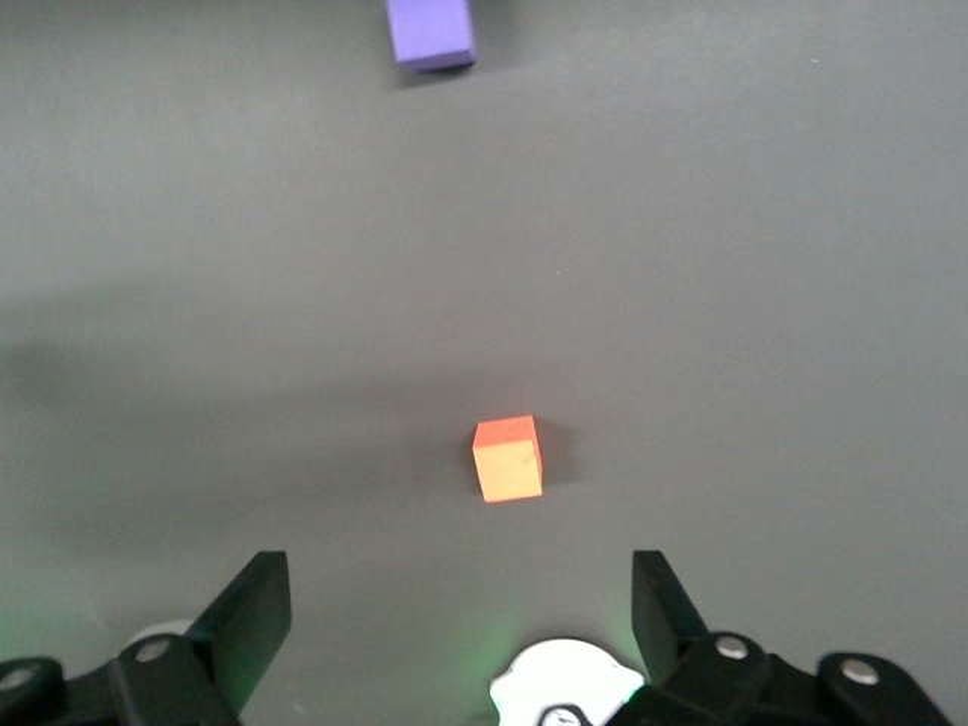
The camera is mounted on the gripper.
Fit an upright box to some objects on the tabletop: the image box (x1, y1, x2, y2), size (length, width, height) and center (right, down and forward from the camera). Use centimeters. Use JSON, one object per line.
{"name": "orange cube", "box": [472, 416, 543, 502], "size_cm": [7.1, 6.5, 5.7], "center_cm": [2.8, 9.7, 61.8]}

